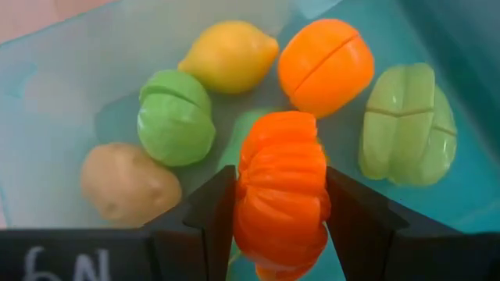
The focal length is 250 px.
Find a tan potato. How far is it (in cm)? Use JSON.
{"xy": [125, 183], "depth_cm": 13.1}
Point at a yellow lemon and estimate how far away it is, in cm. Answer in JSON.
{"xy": [228, 56], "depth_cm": 14.6}
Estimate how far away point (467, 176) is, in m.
0.163
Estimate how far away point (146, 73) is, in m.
0.189
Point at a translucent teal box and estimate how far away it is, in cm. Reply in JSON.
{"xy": [47, 86], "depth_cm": 18.8}
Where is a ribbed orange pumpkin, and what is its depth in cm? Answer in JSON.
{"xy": [280, 191], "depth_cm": 8.6}
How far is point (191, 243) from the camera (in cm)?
5.5
